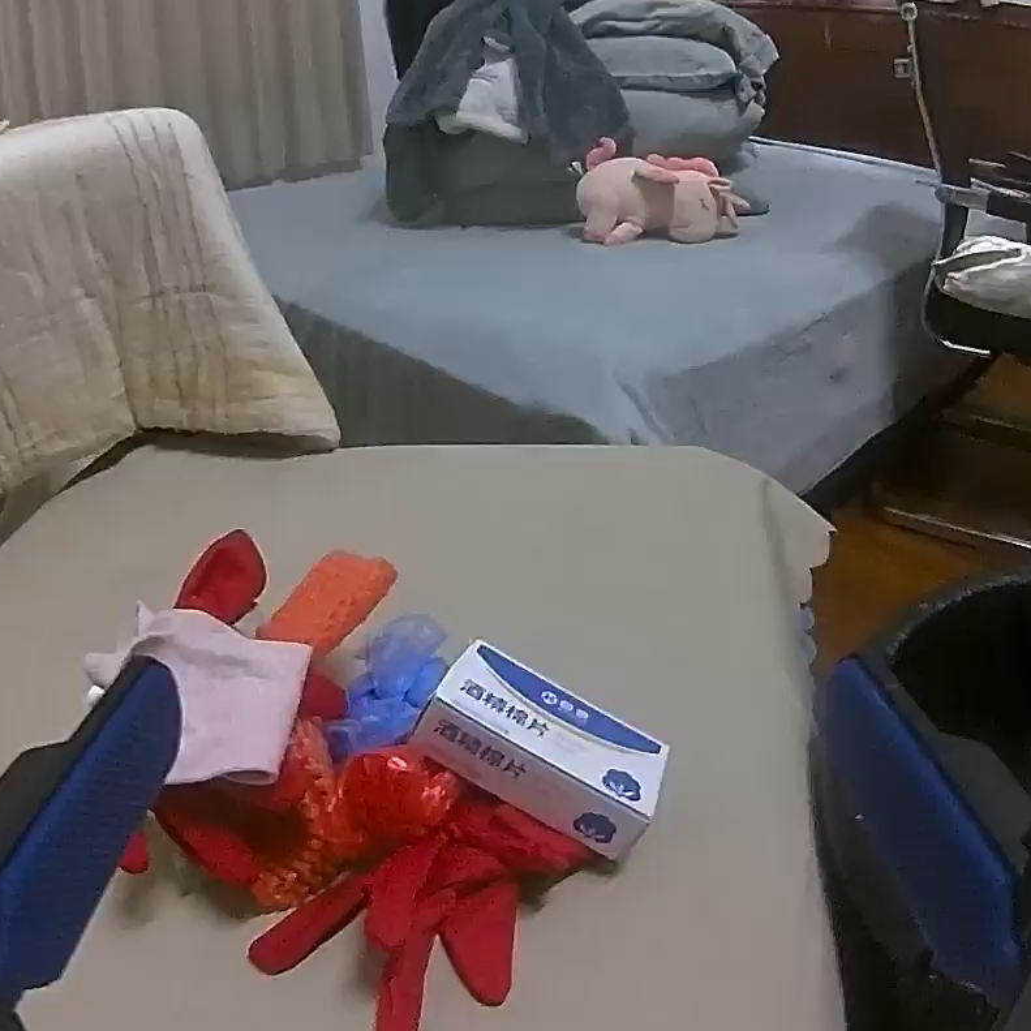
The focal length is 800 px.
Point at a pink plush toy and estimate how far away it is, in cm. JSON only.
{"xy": [627, 197], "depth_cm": 138.4}
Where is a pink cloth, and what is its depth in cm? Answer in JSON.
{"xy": [243, 684], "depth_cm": 30.6}
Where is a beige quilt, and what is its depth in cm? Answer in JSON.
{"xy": [69, 267], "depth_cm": 55.9}
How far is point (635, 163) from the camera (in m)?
1.399
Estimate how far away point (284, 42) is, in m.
2.476
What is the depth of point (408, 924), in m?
0.252
